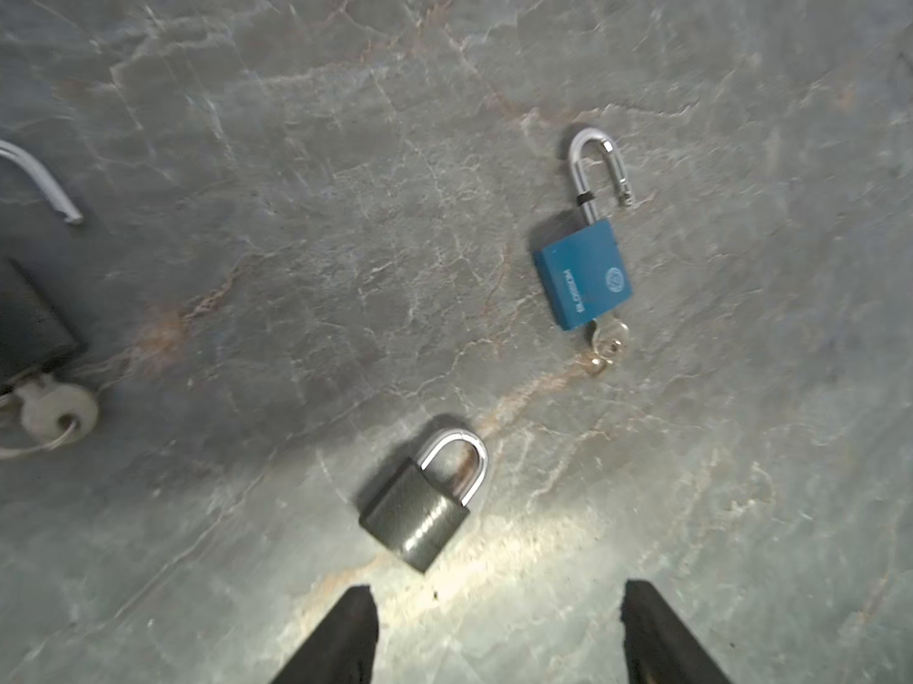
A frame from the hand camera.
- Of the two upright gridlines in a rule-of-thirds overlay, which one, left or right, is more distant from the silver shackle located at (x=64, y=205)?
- right
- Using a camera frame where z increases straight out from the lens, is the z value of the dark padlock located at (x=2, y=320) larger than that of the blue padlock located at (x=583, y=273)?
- no
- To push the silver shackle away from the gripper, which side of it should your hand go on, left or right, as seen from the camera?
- right
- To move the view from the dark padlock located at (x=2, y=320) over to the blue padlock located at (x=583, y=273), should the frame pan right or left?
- right
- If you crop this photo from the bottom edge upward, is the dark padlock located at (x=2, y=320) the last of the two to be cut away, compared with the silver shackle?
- no
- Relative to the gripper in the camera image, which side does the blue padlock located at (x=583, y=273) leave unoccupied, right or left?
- left
